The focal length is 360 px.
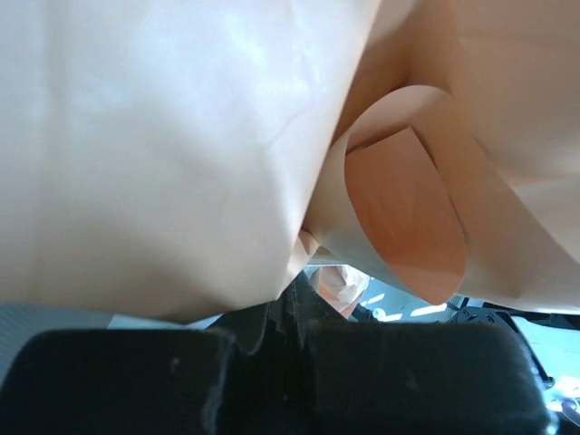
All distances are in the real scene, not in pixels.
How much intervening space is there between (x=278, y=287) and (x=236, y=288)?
0.045 ft

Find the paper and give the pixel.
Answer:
(164, 154)

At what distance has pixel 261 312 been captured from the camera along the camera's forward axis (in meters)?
0.085

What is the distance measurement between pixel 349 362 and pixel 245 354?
0.66 inches

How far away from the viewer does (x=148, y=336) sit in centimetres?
3.3

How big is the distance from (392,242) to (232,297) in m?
0.061

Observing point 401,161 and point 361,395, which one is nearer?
point 361,395

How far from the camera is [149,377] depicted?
3.1 cm

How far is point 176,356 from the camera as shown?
3.2 centimetres

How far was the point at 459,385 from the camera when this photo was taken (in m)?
0.030

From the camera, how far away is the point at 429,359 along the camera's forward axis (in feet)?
0.104

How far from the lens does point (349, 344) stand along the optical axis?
3.3 centimetres

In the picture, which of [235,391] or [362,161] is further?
[362,161]

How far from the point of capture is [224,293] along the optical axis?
0.297 ft

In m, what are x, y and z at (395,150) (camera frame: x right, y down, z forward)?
(0.036, -0.024, 0.122)

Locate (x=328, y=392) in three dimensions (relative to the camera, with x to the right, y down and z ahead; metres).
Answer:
(0.003, 0.015, 0.031)

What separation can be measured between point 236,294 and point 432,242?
6.9 centimetres

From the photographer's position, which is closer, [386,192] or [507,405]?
[507,405]
